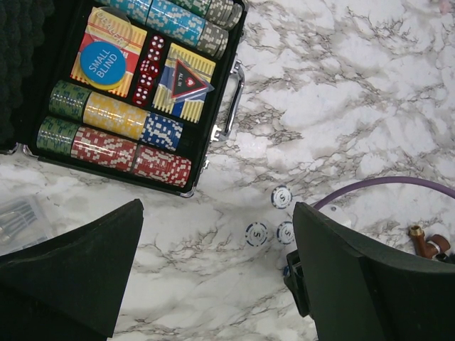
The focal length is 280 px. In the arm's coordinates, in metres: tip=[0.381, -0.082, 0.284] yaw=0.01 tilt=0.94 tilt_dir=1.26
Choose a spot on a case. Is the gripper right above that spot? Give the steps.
Case: at (54, 57)
Going straight down, the gripper lands at: (153, 188)
Offset right in the image ~ -0.112 m
Offset up in the image ~ 0.150 m
Image right, in the arm's axes = (cos(yaw), sin(yaw)) = (cos(0.01), sin(0.01)) = (1.000, 0.010)
Image up, in the arm's axes = (-sin(yaw), cos(yaw)) = (-0.010, 1.000)
Move = offset right * image right + offset up * image up = -0.112 * (1.000, 0.010) + 0.150 * (-0.010, 1.000) = (-0.114, 0.149) m
Target = tip + move = (0.381, -0.082) + (-0.114, 0.149) = (0.267, 0.067) m
Length of the move = sqrt((-0.114)**2 + 0.149**2) = 0.188 m
Lined up (within 0.02 m)? 0.188 >= 0.02, so no
